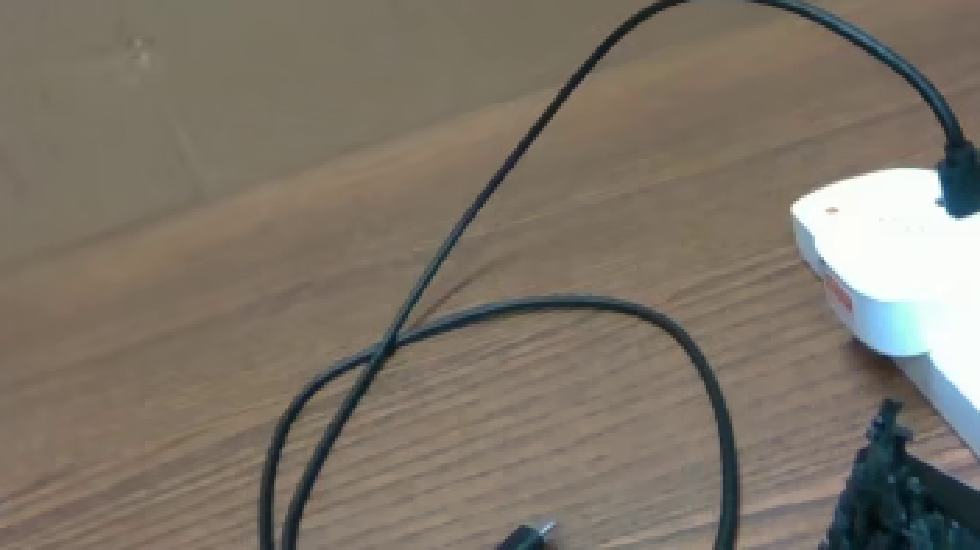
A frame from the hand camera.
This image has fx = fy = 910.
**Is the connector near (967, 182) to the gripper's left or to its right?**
Pretty sure it's right.

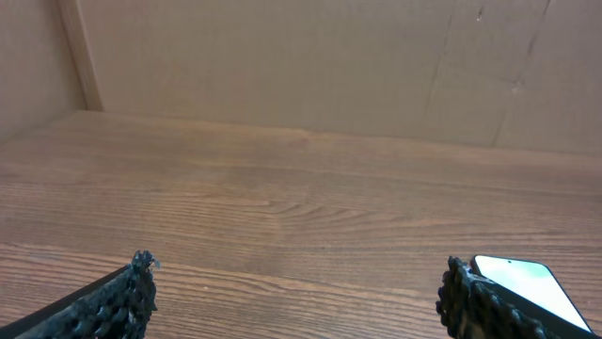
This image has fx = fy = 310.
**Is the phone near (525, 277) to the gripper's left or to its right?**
Pretty sure it's right.

